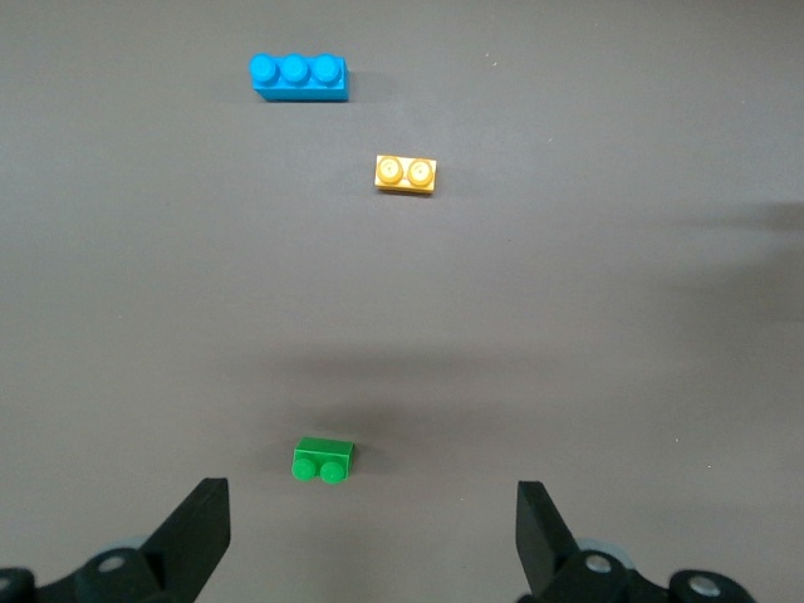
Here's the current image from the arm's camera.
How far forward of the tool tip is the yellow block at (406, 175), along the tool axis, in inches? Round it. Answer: Still 14 in.
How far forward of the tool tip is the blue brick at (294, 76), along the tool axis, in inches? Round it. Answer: Still 13 in.
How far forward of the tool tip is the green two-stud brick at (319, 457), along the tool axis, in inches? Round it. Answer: Still 15 in.
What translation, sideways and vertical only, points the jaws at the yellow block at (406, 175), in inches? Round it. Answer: Slide 0 in right and 7 in up.
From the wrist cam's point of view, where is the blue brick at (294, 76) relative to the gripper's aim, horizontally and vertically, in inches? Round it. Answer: 4 in left and 10 in up should do it.
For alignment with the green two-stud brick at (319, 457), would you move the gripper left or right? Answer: Left, as far as I can tell.
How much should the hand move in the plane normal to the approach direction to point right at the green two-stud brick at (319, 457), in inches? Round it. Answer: In the gripper frame, pointing the fingers straight at the green two-stud brick at (319, 457) calls for a shift of 3 in left and 6 in down.
